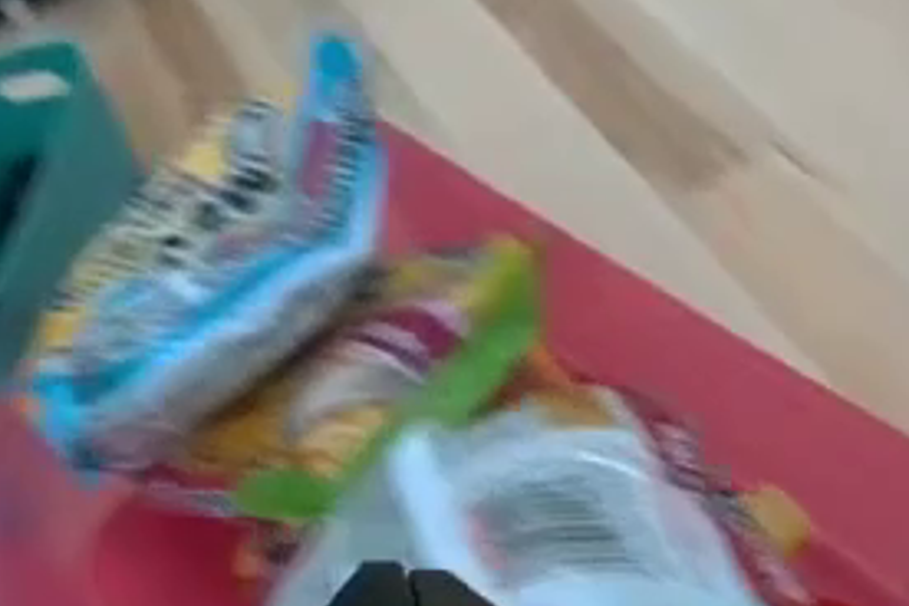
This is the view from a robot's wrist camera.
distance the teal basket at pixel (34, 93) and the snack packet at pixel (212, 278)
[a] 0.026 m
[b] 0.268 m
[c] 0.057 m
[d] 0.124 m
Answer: [b] 0.268 m
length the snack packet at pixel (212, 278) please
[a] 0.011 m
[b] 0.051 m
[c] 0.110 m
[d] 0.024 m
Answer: [c] 0.110 m
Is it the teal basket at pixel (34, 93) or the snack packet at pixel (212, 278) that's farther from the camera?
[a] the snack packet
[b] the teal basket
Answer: [b] the teal basket
